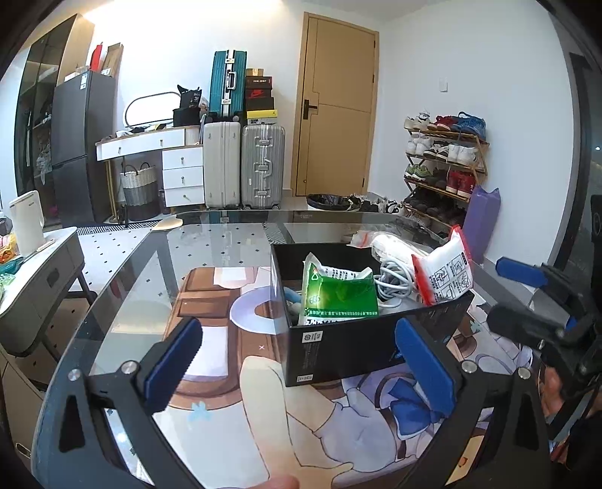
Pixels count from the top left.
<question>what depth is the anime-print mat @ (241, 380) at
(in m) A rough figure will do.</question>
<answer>0.17</answer>
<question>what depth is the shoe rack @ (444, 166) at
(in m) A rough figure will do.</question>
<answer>1.37</answer>
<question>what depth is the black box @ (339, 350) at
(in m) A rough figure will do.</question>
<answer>0.15</answer>
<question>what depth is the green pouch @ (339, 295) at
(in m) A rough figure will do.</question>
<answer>0.17</answer>
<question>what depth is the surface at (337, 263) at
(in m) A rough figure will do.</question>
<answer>0.25</answer>
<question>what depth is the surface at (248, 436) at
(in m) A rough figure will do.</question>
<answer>0.12</answer>
